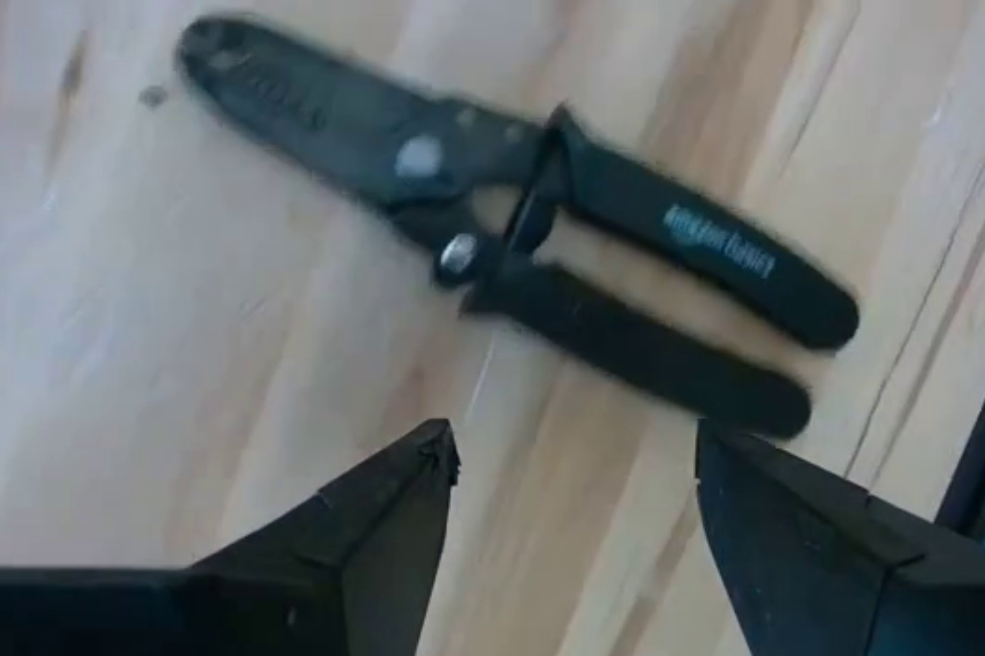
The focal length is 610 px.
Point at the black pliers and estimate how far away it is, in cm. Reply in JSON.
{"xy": [402, 146], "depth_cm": 12.6}
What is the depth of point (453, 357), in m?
0.14
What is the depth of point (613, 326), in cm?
13.9
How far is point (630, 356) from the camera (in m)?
0.14
